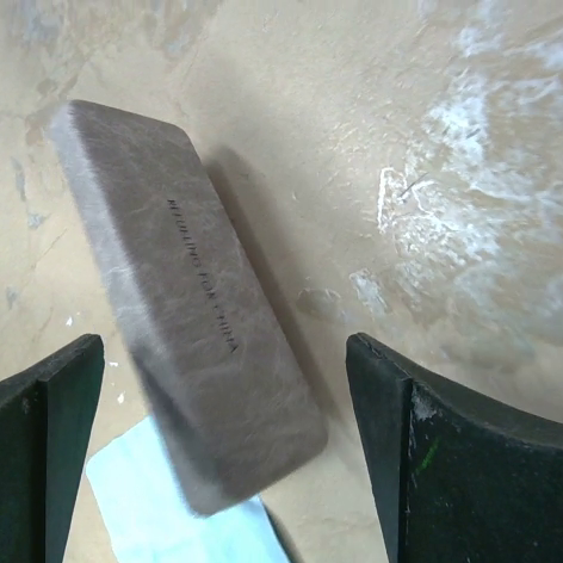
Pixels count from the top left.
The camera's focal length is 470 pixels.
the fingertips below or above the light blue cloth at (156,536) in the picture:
above
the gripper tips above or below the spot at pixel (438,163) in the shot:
below
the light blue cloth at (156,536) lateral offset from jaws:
4 cm left
